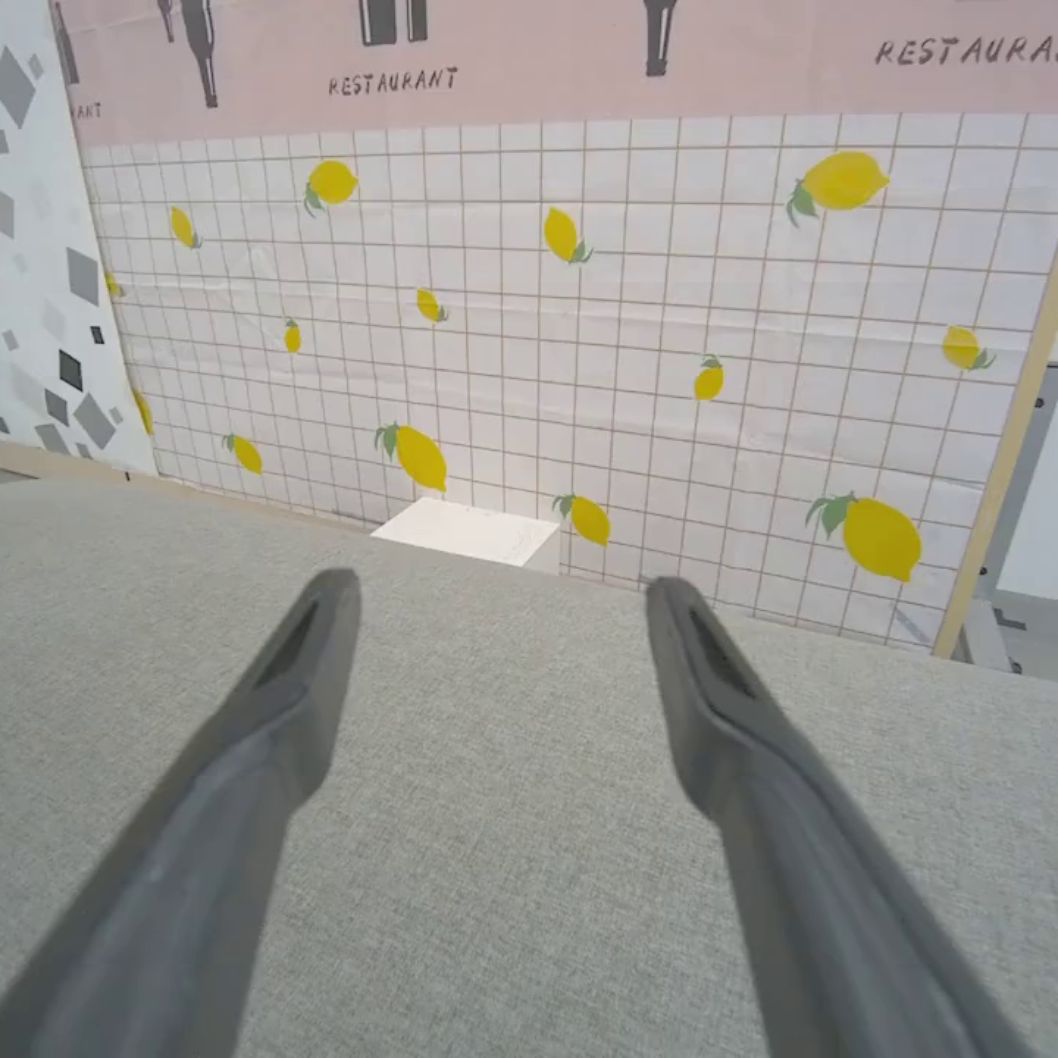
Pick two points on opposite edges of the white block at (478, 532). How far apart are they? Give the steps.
True size ≈ 23.0 cm
Edge pixels: (395, 516), (558, 549)
Size in pixels = √((558 - 395)² + (549 - 516)²) = 166 px
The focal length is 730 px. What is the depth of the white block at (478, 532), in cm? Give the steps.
Distance from the camera = focal length × true size / size in pixels = 730 × 23.0 / 166 = 101.1 cm
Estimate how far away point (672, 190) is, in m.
0.740
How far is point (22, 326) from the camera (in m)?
1.294
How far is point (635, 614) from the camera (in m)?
0.385
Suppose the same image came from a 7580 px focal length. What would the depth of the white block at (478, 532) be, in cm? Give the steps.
Distance from the camera = focal length × true size / size in pixels = 7580 × 23.0 / 166 = 1050.2 cm
